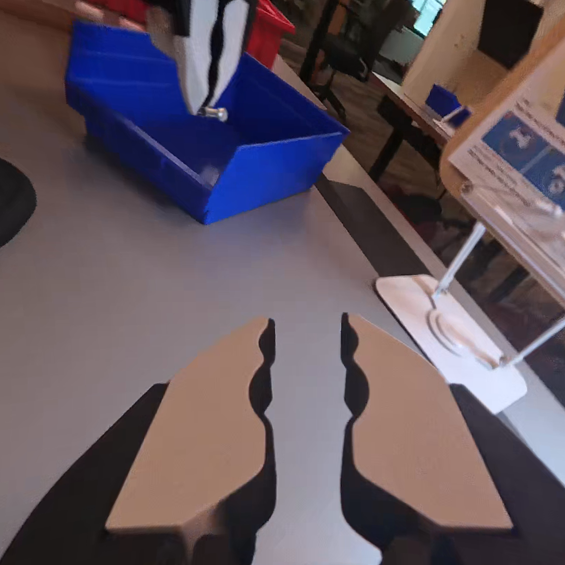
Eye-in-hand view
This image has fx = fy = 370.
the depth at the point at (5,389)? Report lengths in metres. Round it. 0.23 m.
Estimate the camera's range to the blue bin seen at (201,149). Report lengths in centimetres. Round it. 58 cm.
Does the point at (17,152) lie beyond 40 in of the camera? No.
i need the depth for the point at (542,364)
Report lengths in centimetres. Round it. 199 cm.
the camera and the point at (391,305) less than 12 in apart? No.
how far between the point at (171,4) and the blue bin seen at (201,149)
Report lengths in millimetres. 258 mm.
